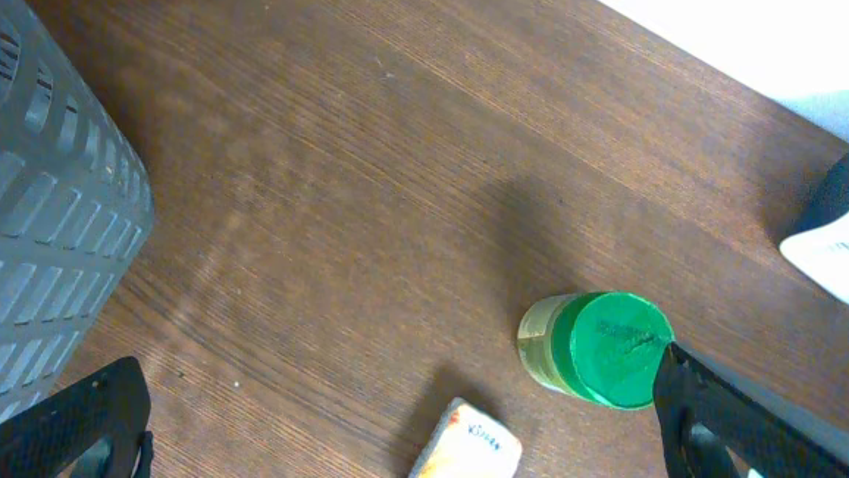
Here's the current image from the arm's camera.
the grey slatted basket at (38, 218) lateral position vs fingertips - Left: 6 inches
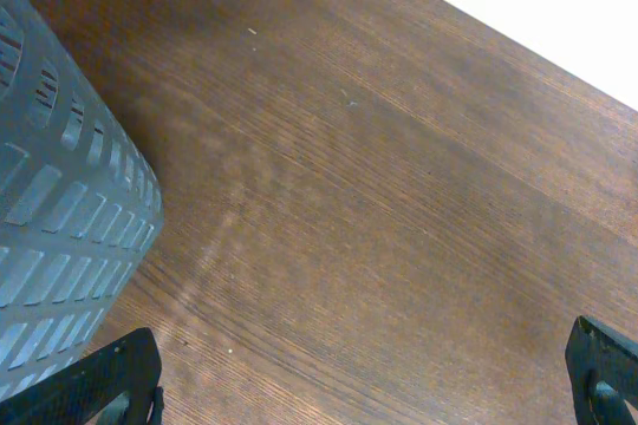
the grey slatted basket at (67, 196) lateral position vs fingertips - Left: 5 inches
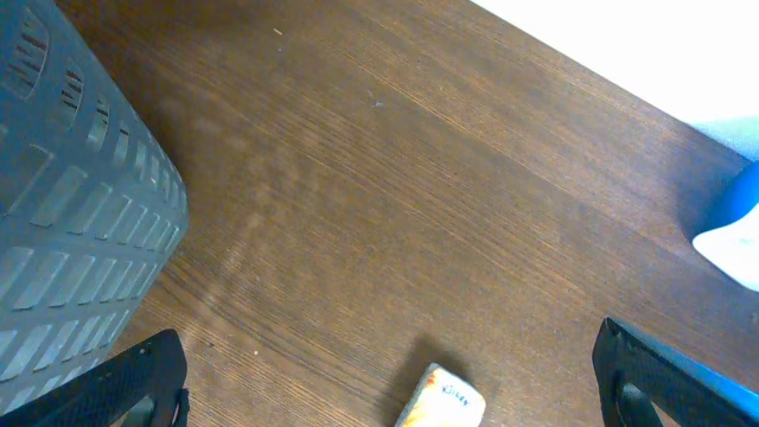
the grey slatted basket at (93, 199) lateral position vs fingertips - Left: 5 inches
